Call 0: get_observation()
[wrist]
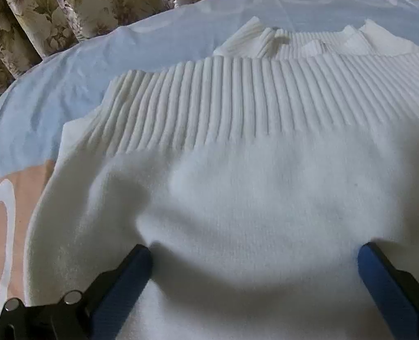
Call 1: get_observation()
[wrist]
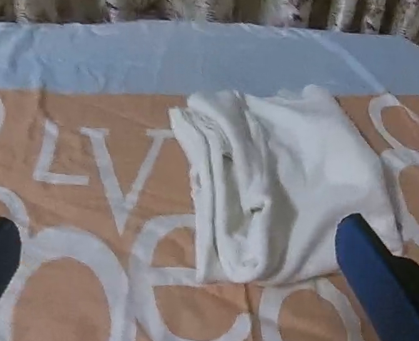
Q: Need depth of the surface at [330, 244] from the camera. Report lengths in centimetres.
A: 33.4 cm.
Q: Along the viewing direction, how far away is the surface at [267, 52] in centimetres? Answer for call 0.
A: 18.9 cm.
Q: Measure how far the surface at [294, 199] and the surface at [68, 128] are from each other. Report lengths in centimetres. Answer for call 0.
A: 19.4 cm.
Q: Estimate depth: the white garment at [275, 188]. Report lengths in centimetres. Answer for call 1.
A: 35.4 cm.
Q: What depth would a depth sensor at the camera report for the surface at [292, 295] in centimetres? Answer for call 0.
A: 9.4 cm.
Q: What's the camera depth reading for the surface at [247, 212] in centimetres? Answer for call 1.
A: 33.5 cm.
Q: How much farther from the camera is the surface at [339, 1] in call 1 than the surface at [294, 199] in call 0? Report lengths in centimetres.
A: 73.5 cm.
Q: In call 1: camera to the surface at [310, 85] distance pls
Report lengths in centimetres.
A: 57.9 cm.
